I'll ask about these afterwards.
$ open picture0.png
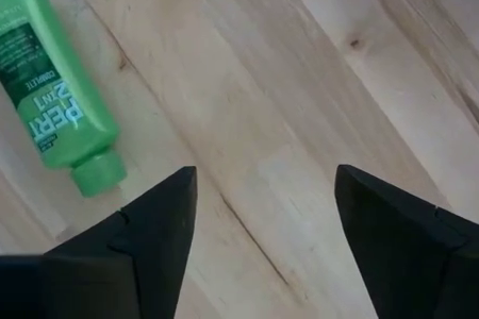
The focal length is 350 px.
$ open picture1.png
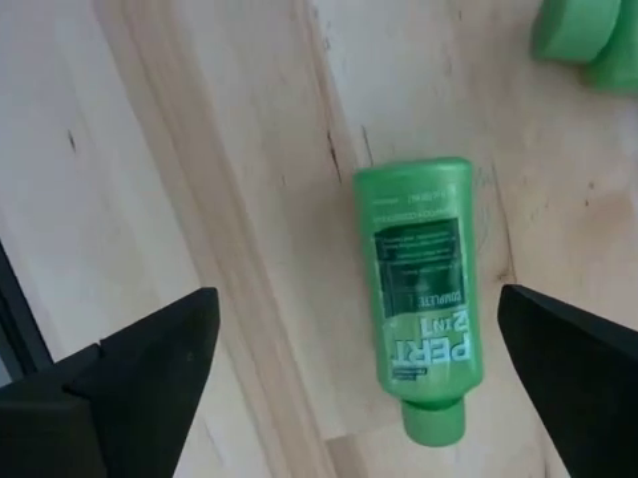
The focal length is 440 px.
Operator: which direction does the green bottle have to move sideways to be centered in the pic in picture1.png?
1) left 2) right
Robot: 1
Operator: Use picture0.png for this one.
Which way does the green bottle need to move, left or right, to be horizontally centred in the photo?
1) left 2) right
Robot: 2
